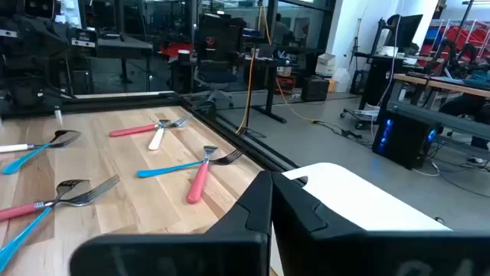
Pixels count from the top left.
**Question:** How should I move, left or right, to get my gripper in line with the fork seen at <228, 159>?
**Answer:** I'd say left.

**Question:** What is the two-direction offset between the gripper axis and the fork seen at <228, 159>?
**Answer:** You'd move 5.1 cm left and 15.2 cm down.

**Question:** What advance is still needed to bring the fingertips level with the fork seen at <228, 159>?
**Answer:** 34.1 cm forward.

